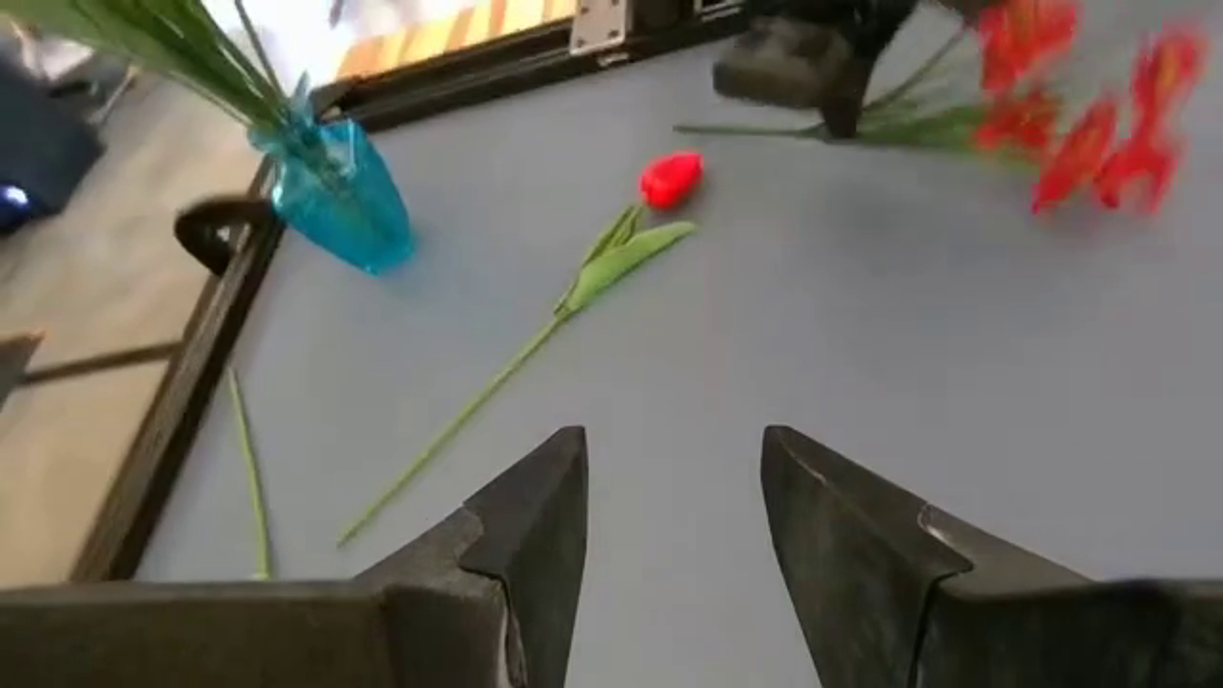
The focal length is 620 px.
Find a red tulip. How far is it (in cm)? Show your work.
Position in the image: (673, 172)
Opposite edges: (643, 194), (703, 164)
Apparent span = √((703 - 643)² + (194 - 164)²) = 67 px
Actual span ≈ 4.4 cm
Depth = focal length × actual span / apparent span = 620 × 4.4 / 67 = 40.7 cm
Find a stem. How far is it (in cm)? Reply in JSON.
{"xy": [545, 333], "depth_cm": 39.5}
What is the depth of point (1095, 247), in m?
0.320
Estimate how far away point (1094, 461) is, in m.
0.269
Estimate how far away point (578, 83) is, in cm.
54.0
